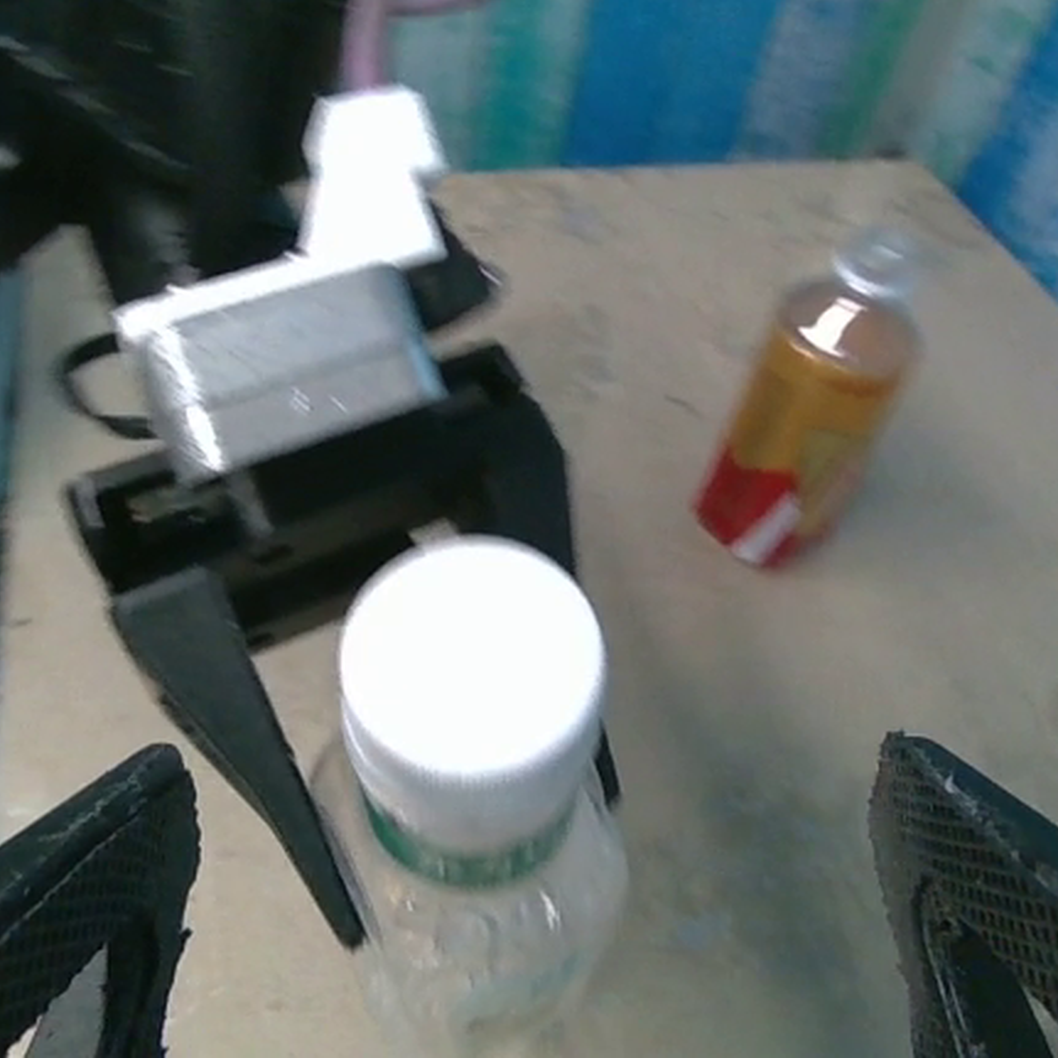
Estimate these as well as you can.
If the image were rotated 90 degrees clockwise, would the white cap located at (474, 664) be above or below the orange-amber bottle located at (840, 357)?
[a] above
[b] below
[a] above
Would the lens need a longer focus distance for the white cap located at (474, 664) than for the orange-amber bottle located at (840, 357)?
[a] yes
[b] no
[b] no
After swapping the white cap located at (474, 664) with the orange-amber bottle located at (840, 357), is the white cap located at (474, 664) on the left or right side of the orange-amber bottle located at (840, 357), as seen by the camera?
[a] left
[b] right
[b] right
